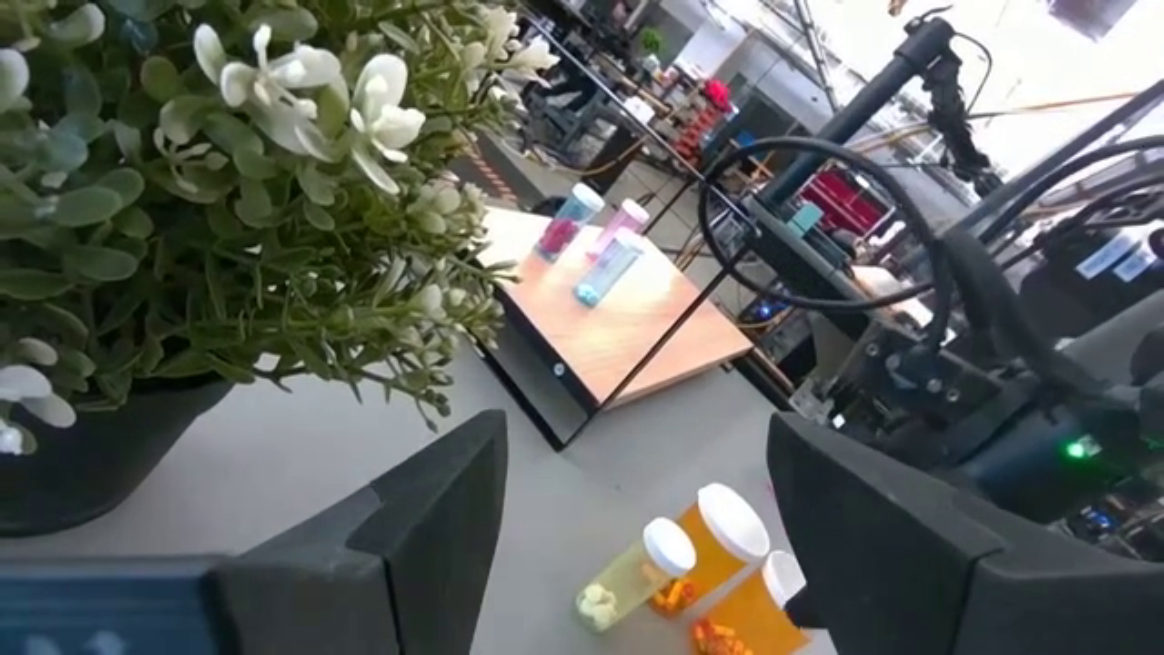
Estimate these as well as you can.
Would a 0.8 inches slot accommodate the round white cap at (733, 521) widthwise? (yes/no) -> No
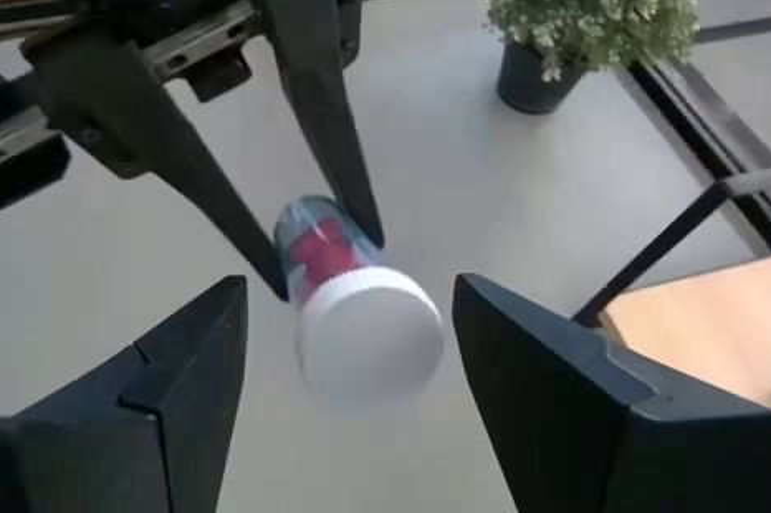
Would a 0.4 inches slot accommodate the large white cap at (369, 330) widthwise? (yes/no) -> No
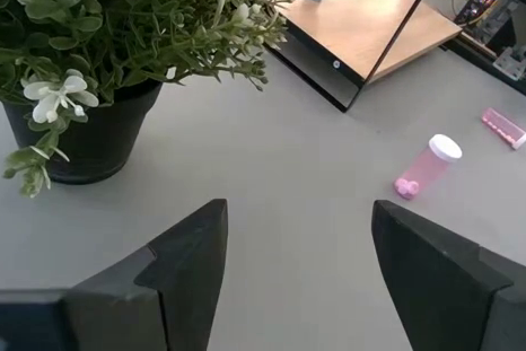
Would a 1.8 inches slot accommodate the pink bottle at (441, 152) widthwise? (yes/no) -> Yes
